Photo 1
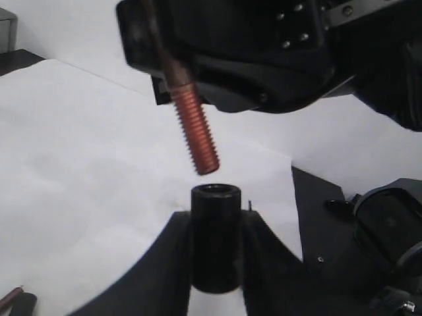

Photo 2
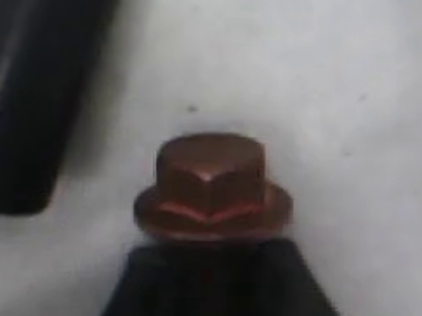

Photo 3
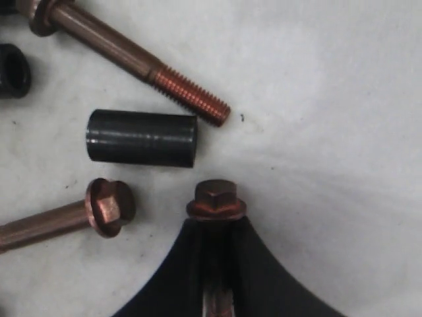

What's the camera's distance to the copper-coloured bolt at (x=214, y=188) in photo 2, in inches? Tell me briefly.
Roughly 4.0 in.

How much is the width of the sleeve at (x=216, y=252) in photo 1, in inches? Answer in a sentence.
I'd put it at 0.6 in.

